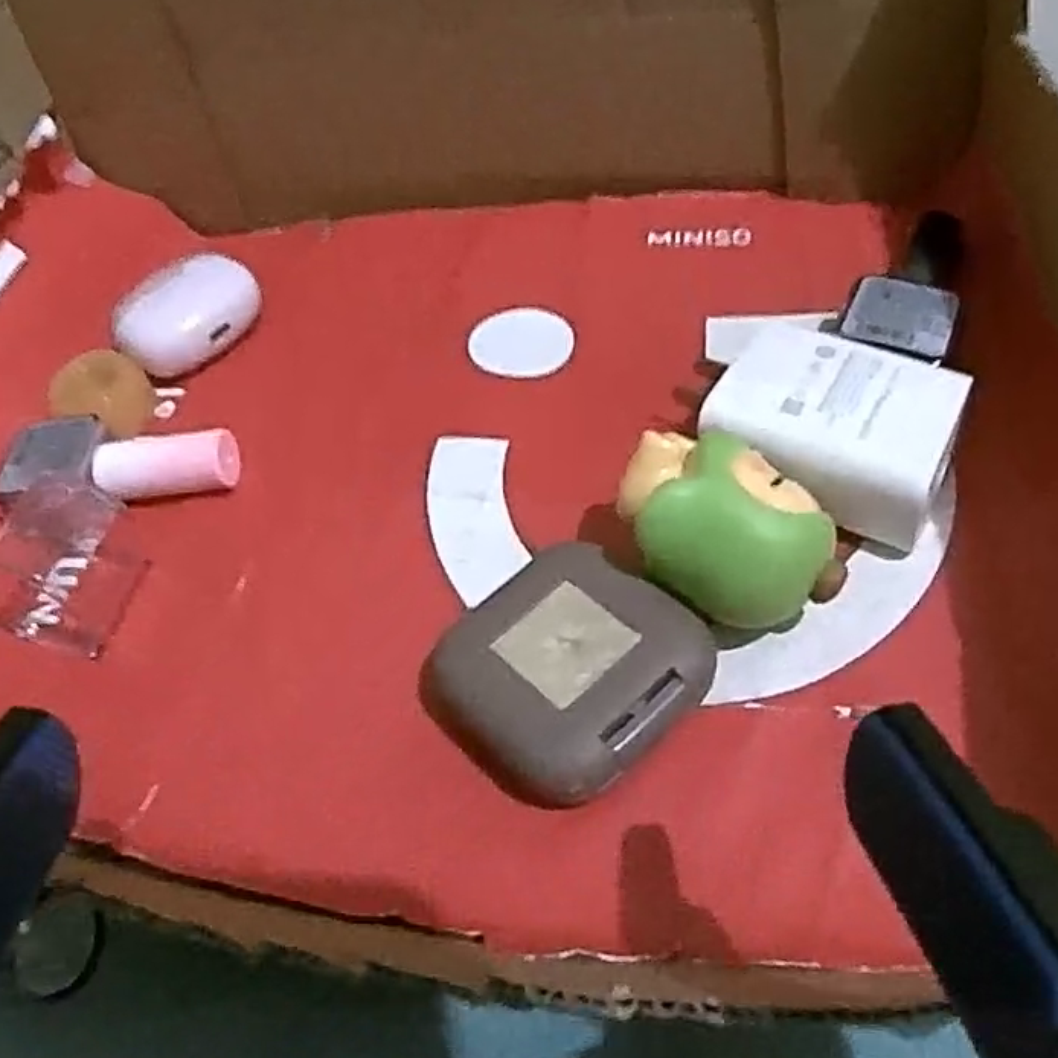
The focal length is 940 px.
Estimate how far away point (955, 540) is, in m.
0.20
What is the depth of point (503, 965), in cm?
13.0
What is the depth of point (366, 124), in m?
0.33
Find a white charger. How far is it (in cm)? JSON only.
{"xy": [840, 416], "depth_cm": 20.3}
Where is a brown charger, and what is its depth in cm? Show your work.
Pixel: (570, 671)
Edges: (476, 755), (658, 589)
Size in the image = √((658 − 476)² + (755 − 589)²) = 246 px
Physical size ≈ 5.0 cm
Depth = focal length × physical size ÷ size in the image = 940 × 5.0 ÷ 246 = 19.1 cm
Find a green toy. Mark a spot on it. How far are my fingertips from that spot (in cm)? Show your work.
Where the fingertips would meet: at (466, 704), depth ≈ 12.9 cm
Green toy: at (740, 541), depth ≈ 17.5 cm
Forward = object depth − fingertip depth = 17.5 − 12.9 = 4.6 cm
Right of the fingertips ≈ 5.3 cm
Down from the fingertips ≈ -1.8 cm
Total distance = √(forward² + right² + down²) = √(4.6² + 5.3² + (-1.8)²) = 7.2 cm
